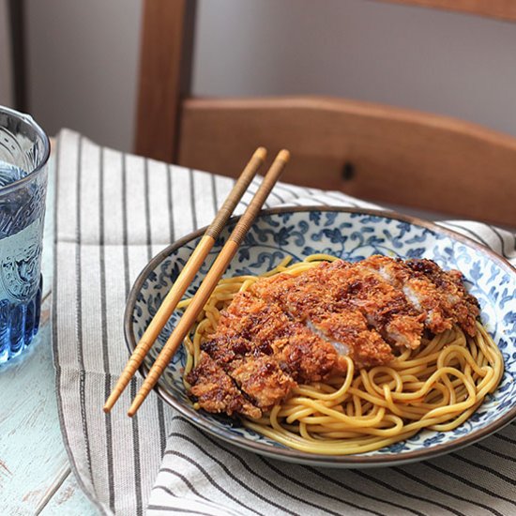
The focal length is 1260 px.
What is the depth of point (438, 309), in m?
0.702
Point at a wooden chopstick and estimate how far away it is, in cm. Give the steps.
Pixel: (210, 280)
Endpoints: (129, 415), (287, 152)
Size in the image = √((287 − 129)² + (415 − 152)²) = 307 px
Actual size ≈ 17.4 cm
Depth = focal length × actual size ÷ size in the image = 1260 × 17.4 ÷ 307 = 71.4 cm
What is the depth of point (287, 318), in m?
0.695
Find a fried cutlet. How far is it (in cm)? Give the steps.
Pixel: (322, 328)
Endpoints: (187, 379), (460, 278)
Size in the image = √((460 − 187)² + (379 − 278)²) = 291 px
Actual size ≈ 16.0 cm
Depth = focal length × actual size ÷ size in the image = 1260 × 16.0 ÷ 291 = 69.3 cm
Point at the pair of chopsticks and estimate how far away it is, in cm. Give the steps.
Pixel: (190, 275)
Endpoints: (106, 412), (280, 151)
Size in the image = √((280 − 106)² + (412 − 151)²) = 314 px
Actual size ≈ 17.8 cm
Depth = focal length × actual size ÷ size in the image = 1260 × 17.8 ÷ 314 = 71.4 cm
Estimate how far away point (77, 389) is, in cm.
71.4
